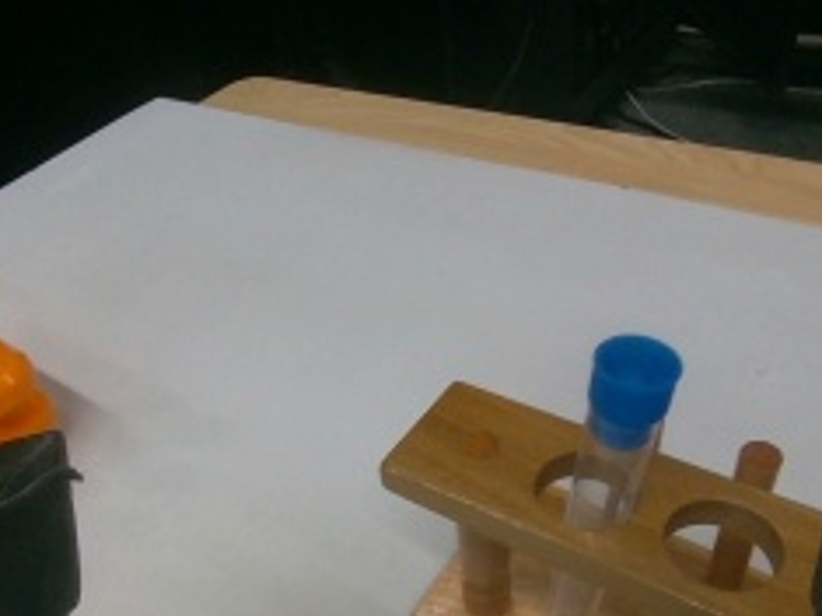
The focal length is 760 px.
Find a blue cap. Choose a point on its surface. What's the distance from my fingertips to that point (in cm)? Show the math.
Where the fingertips would meet: pixel (425, 464), depth ≈ 11.2 cm
Blue cap: pixel (638, 365), depth ≈ 14.3 cm
Forward = object depth − fingertip depth = 14.3 − 11.2 = 3.1 cm
Right of the fingertips ≈ 4.3 cm
Down from the fingertips ≈ -1.7 cm
Distance = √(forward² + right² + down²) = √(3.1² + 4.3² + (-1.7)²) = 5.6 cm
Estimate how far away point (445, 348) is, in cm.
34.2
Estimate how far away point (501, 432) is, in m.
0.185
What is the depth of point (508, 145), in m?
0.509
